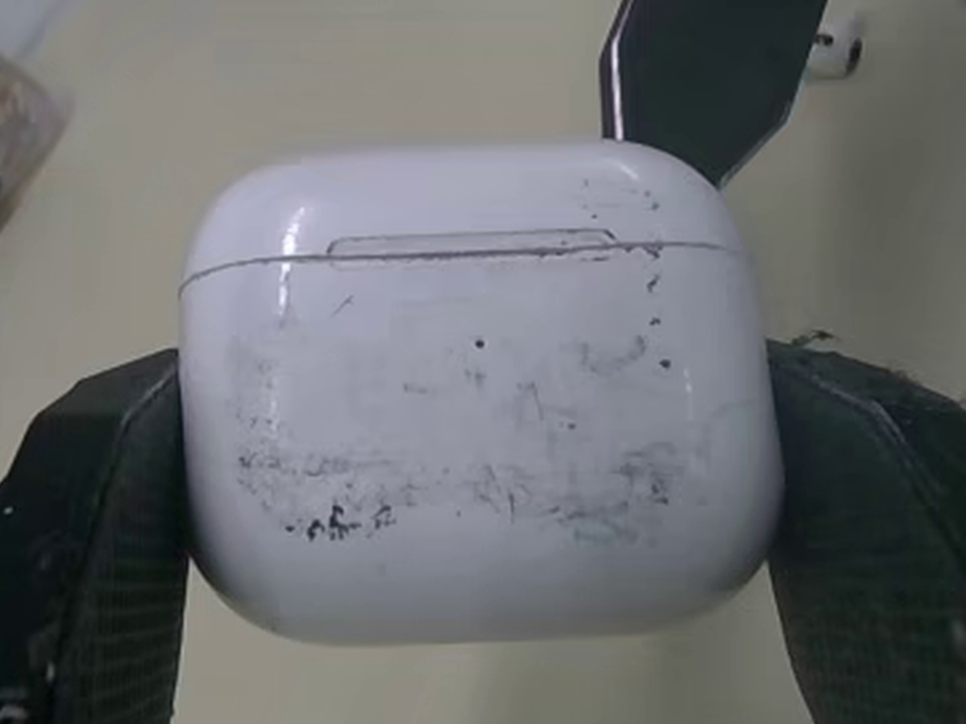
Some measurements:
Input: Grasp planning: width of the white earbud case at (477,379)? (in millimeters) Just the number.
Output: 48
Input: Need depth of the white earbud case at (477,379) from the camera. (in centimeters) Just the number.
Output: 8.3
